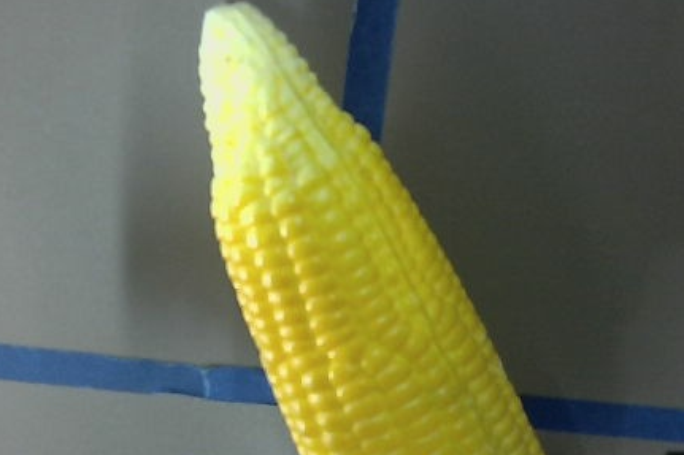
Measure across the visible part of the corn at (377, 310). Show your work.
Physical span ≈ 4.5 cm
Opposite edges: (264, 365), (454, 273)
Apparent span = √((454 − 264)² + (365 − 273)²) = 211 px
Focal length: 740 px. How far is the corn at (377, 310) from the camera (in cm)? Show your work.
Depth = focal length × physical span ÷ apparent span = 740 × 4.5 ÷ 211 = 15.8 cm
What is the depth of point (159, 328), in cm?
19.1
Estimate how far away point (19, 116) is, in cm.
17.8
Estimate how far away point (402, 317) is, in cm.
14.8
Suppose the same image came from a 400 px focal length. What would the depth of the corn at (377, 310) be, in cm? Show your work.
Depth = focal length × physical span ÷ apparent span = 400 × 4.5 ÷ 211 = 8.5 cm
